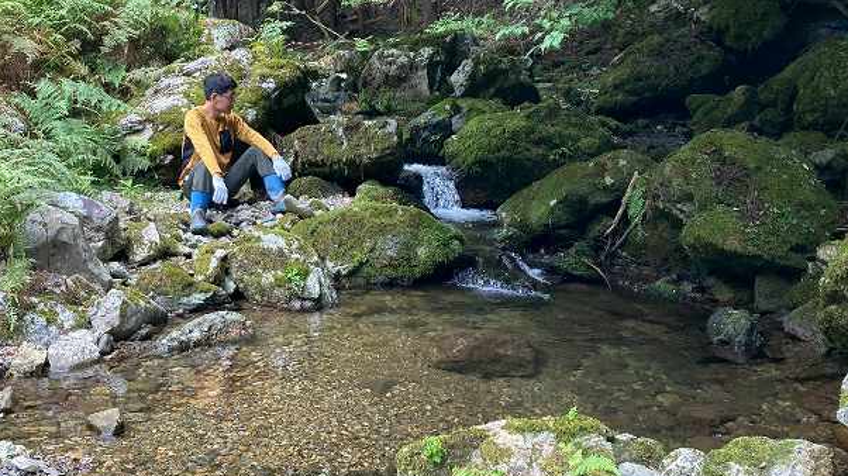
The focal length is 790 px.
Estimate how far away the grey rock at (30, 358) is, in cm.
620.3
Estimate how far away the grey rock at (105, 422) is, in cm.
528.9
